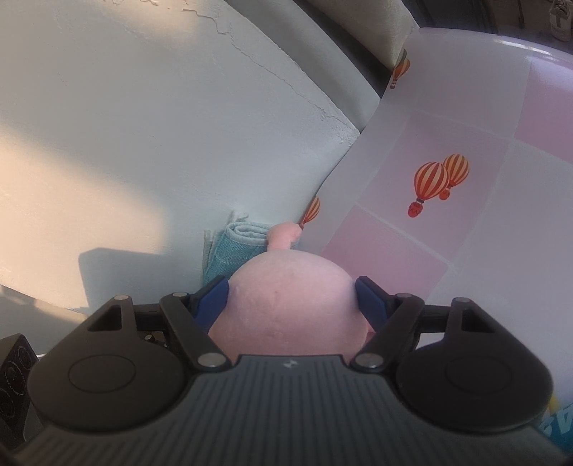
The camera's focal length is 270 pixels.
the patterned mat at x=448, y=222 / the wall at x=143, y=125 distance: 0.23 meters
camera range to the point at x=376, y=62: 0.24 meters
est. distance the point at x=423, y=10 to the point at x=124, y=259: 0.50 meters
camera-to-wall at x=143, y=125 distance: 0.15 meters
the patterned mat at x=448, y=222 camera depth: 0.17 meters
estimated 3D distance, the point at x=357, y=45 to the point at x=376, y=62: 0.03 meters
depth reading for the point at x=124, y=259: 0.19 meters
